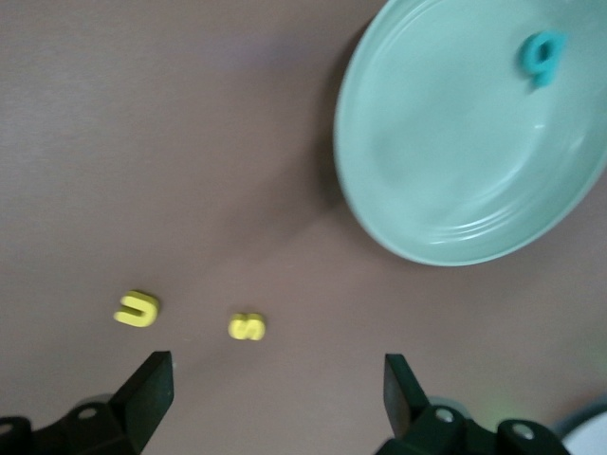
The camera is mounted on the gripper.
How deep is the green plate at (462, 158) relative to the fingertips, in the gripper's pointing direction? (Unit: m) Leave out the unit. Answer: 0.105
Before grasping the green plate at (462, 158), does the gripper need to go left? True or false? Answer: False.
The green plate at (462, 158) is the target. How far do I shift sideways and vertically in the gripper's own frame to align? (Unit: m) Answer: 0.122 to the right, then 0.098 up
